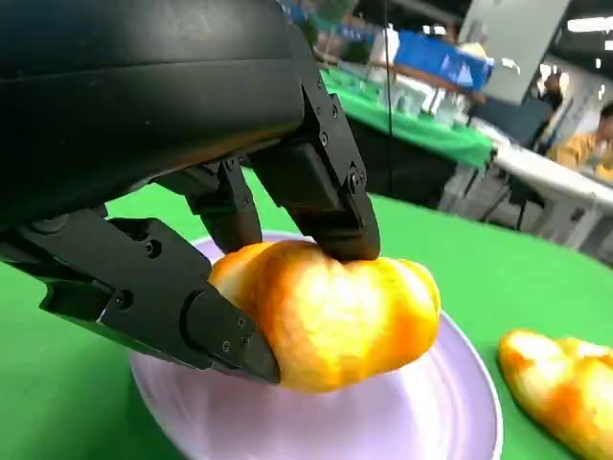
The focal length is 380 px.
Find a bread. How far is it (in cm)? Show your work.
Location: (335, 310)
Edges: (306, 391), (332, 259)
Span in the image = √((332 - 306)² + (391 - 259)²) = 135 px
Physical span ≈ 4.7 cm
Distance = focal length · physical span / span in the image = 380 · 4.7 / 135 = 13.2 cm
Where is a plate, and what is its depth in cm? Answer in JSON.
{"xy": [450, 413], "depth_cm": 19.9}
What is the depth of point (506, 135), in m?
1.51
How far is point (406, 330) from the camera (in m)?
0.14
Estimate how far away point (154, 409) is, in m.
0.13
